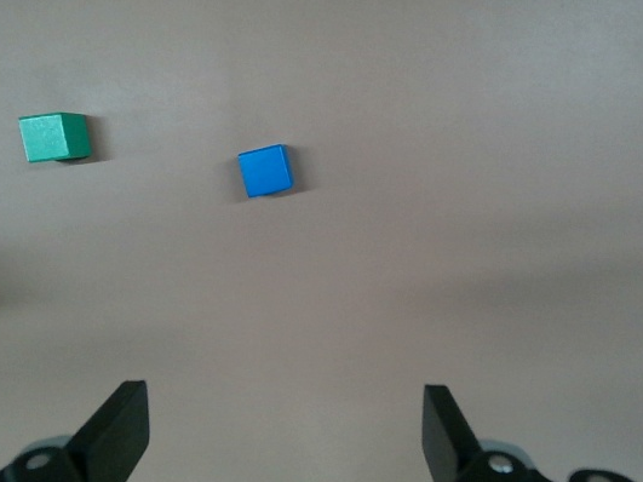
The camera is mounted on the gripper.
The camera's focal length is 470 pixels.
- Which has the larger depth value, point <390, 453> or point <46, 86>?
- Point <390, 453> is the farther one.
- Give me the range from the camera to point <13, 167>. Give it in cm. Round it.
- Around 56 cm.
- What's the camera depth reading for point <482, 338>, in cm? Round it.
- It's roughly 60 cm from the lens.
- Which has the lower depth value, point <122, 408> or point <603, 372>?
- Point <122, 408>.
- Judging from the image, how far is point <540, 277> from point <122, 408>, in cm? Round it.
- Somewhere around 55 cm.
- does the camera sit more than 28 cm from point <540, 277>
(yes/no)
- Yes.
